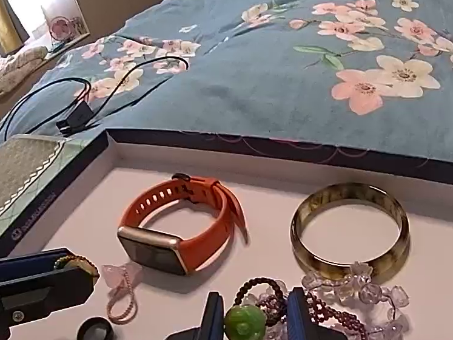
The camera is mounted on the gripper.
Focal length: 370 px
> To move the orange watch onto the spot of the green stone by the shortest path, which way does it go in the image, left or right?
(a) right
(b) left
(a)
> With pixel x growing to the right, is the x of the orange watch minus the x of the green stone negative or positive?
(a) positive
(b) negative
(b)
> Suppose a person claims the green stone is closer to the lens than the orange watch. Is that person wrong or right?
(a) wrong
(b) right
(b)
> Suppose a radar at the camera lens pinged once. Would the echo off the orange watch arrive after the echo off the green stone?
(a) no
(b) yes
(b)
